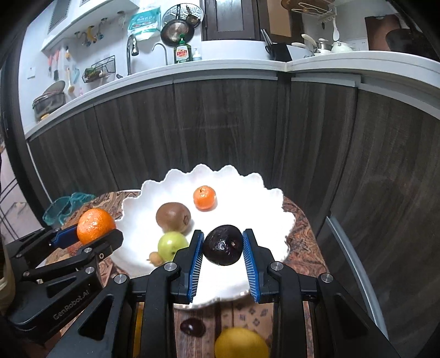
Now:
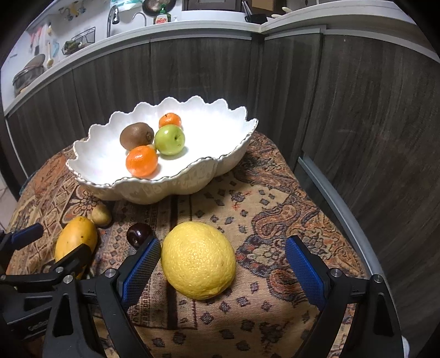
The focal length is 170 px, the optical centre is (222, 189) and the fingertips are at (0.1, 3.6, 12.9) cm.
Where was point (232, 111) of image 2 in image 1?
[268, 190]
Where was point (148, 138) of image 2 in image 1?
[185, 221]
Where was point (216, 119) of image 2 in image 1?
[251, 192]
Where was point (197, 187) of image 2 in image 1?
[240, 297]
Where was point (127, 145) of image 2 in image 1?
[164, 227]
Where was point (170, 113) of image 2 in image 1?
[204, 187]
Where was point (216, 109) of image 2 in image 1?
[252, 184]
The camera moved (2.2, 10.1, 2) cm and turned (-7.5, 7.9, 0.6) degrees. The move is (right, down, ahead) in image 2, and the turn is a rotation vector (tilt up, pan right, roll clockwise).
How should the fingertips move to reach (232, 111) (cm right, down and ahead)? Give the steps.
Same point in image 1: (268, 190)
Lens distortion: too large to triangulate
Depth by eye ≈ 27.5 cm
Right of the camera ≈ 1.8 cm
Down from the camera ≈ -13.7 cm
Offset = (right, down, depth) − fingertips = (1.8, -13.7, 27.5) − (0.1, 3.6, 12.9) = (1.7, -17.3, 14.6) cm
Between the fingers? no
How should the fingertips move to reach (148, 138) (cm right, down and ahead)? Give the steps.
Same point in image 1: (185, 221)
Lens distortion: too large to triangulate
Depth by eye ≈ 24.6 cm
Right of the camera ≈ -12.0 cm
Down from the camera ≈ -8.2 cm
Offset = (right, down, depth) − fingertips = (-12.0, -8.2, 24.6) − (0.1, 3.6, 12.9) = (-12.1, -11.8, 11.7) cm
Between the fingers? no
